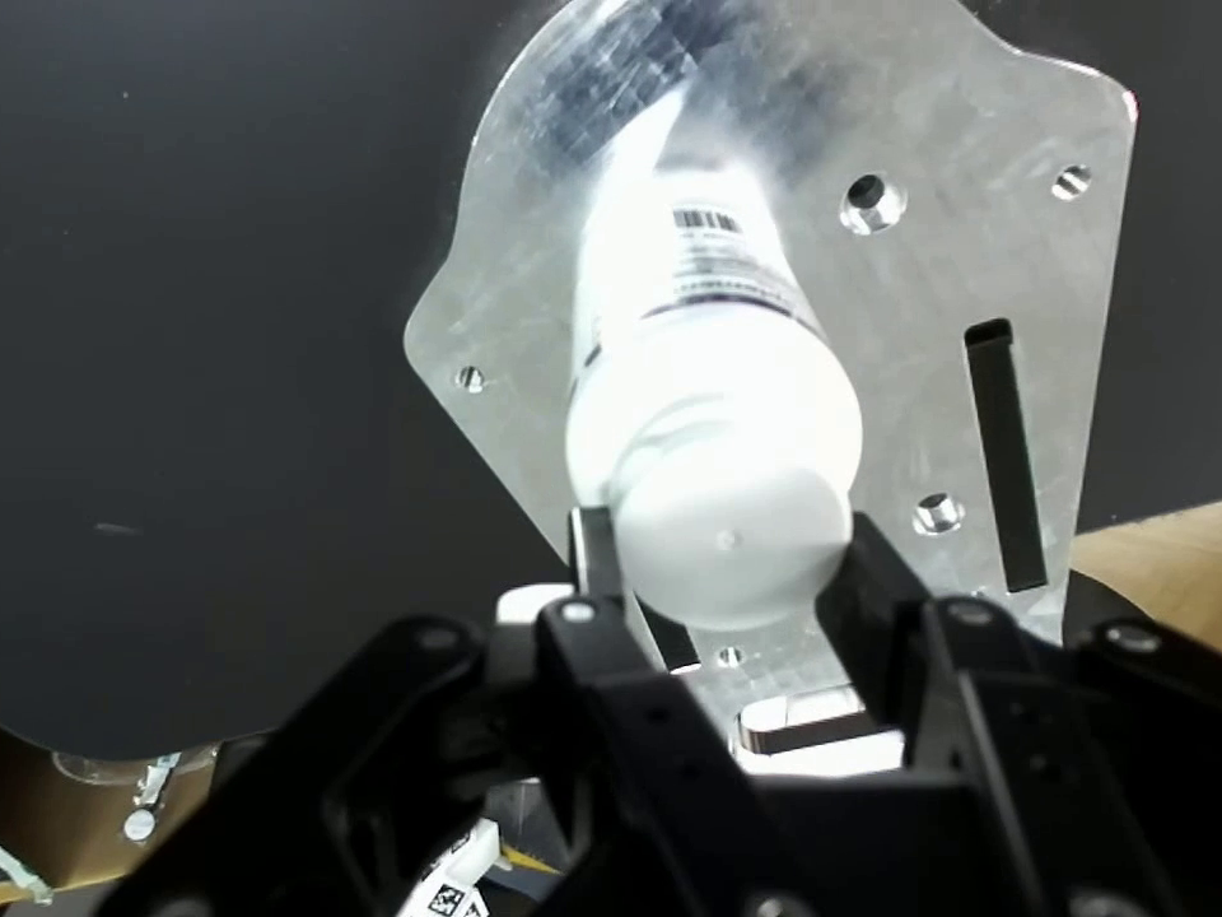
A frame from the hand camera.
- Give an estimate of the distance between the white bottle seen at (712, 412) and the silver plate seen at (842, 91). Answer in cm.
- 11.0 centimetres
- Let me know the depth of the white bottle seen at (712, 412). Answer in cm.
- 15.5 centimetres
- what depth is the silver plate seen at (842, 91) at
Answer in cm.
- 21.9 centimetres
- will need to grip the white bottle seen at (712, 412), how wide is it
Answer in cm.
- 5.1 centimetres
